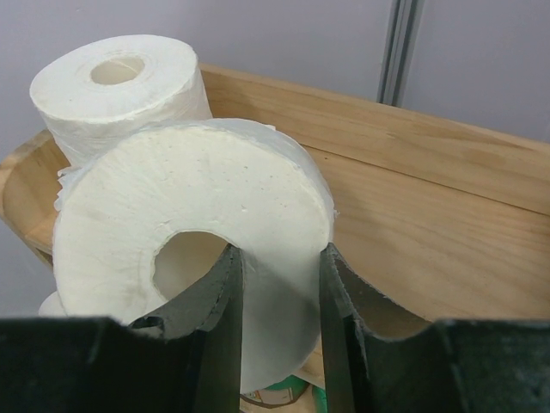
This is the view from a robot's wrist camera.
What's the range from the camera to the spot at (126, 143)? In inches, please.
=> about 4.9 inches
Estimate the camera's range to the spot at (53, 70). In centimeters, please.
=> about 25.8 centimeters
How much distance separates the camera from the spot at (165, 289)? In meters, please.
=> about 0.142 meters
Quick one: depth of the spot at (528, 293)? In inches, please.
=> about 9.2 inches
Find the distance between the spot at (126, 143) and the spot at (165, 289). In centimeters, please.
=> about 5.6 centimeters
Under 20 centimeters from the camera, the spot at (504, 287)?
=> no
